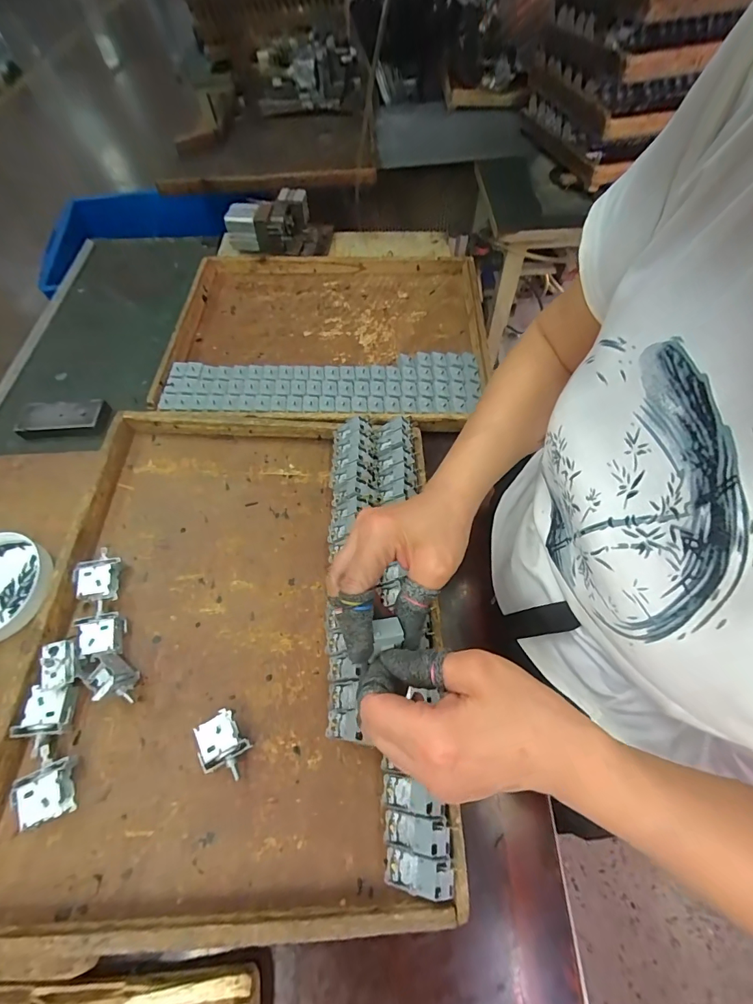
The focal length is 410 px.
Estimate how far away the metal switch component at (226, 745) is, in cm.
37.1
